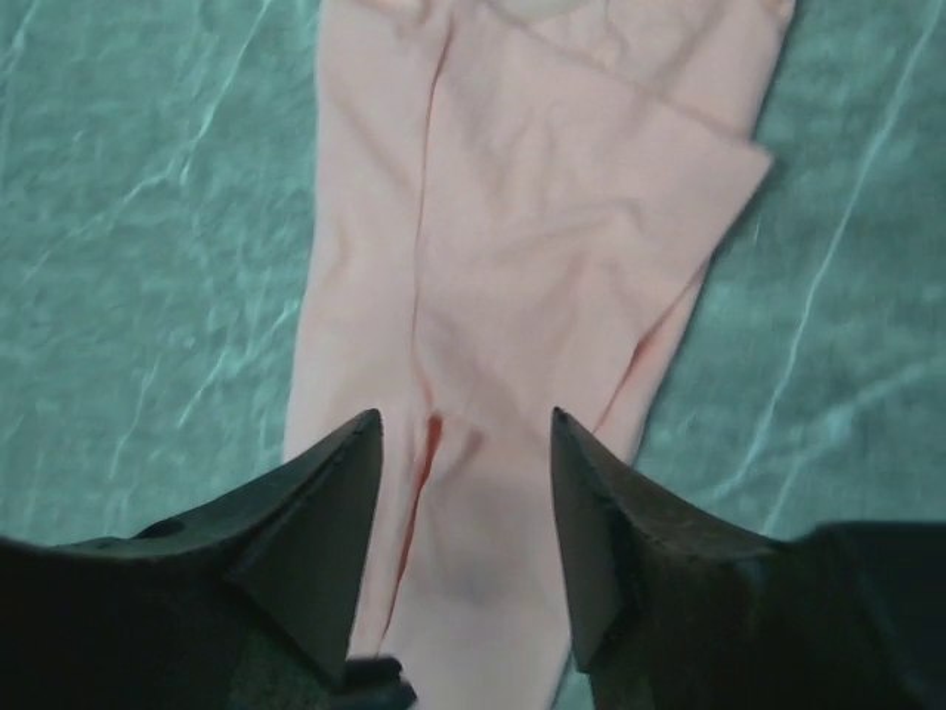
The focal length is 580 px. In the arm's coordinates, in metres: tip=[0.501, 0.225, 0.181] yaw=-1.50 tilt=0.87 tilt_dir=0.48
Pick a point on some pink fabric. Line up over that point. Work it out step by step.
Pink fabric: at (540, 166)
Spot straight below the gripper: (613, 361)
Offset right in the picture ≈ -0.040 m
Offset up in the picture ≈ 0.100 m
Picture right, in the arm's axes = (cos(yaw), sin(yaw)) = (cos(-1.50), sin(-1.50)) = (0.071, -0.997)
Picture up, in the arm's axes = (-sin(yaw), cos(yaw)) = (0.997, 0.071)
Move = offset right × picture right + offset up × picture up = -0.040 × (0.071, -0.997) + 0.100 × (0.997, 0.071) = (0.097, 0.047) m
Target = tip + move = (0.501, 0.225) + (0.097, 0.047) = (0.598, 0.272) m
Length of the move = √(0.097² + 0.047²) = 0.108 m
Lined up already (within 0.02 m)? 0.108 ≥ 0.02, so no
